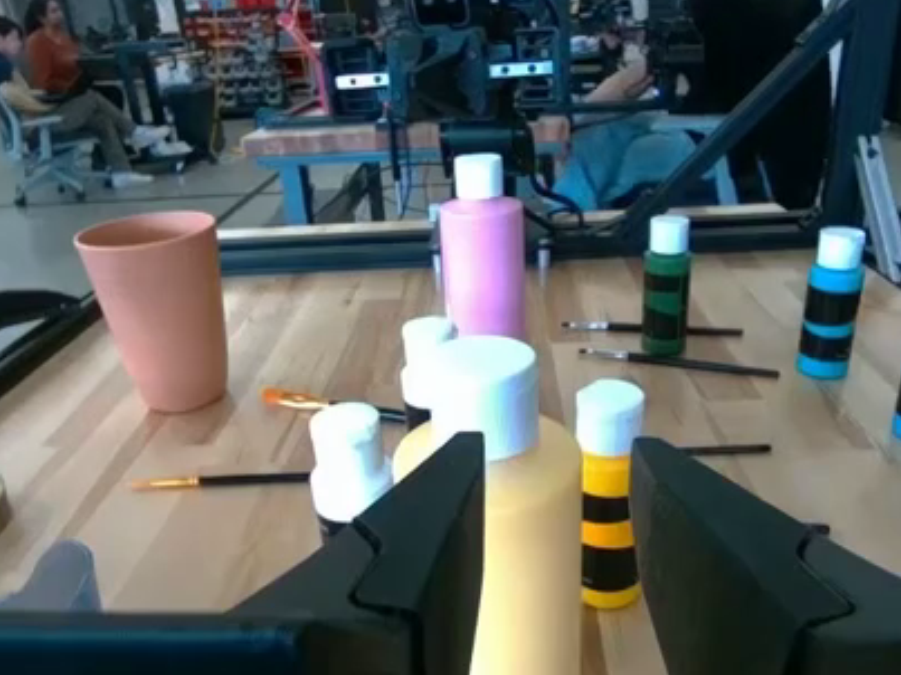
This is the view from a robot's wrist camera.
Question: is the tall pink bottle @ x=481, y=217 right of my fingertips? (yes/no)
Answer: No.

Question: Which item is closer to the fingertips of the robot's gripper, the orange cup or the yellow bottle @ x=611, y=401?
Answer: The yellow bottle.

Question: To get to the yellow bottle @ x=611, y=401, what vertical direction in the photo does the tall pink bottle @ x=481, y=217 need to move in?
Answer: Down.

